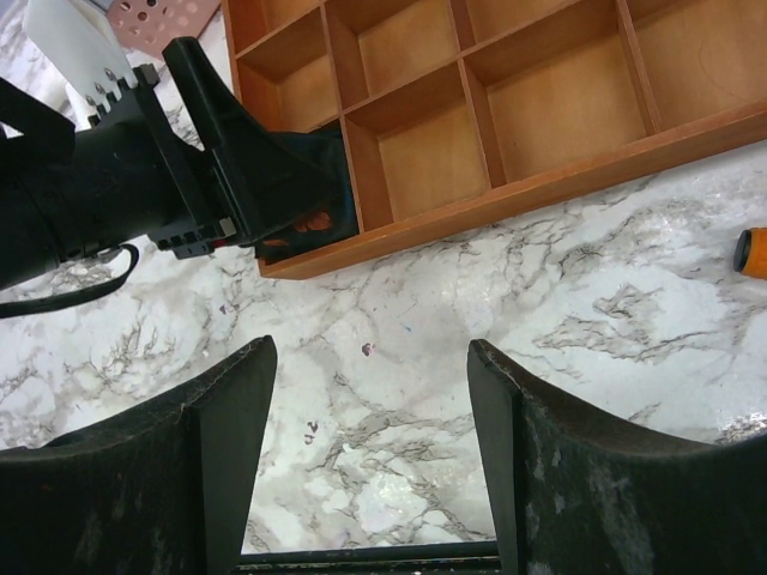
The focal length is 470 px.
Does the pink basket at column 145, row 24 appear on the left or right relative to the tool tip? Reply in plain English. From the hand's current position, the pink basket at column 145, row 24 is to the left.
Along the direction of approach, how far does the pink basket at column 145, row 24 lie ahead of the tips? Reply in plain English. The gripper's remaining advance to be level with the pink basket at column 145, row 24 is 36 cm.
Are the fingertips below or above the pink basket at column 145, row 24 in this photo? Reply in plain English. The fingertips appear below the pink basket at column 145, row 24 in the photo.
